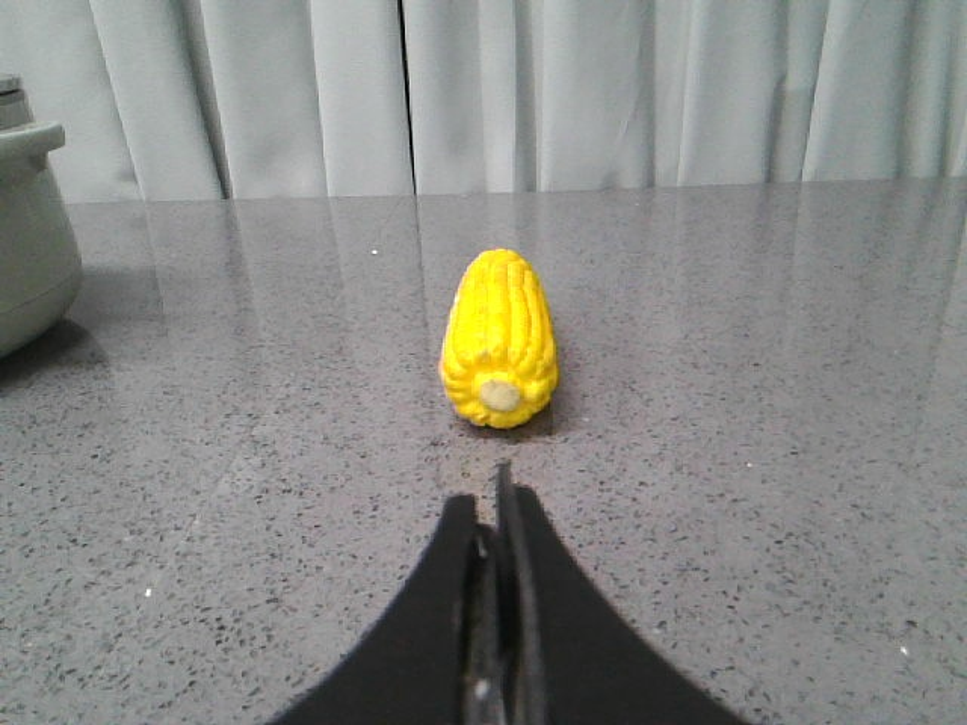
[INFO] distance, fingertips to the pot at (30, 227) (centimeters): 37.3
[INFO] gripper lateral delta to the corn (centimeters; use signs: + is right): 0.4
[INFO] the corn along-axis distance ahead of gripper (centimeters): 19.1
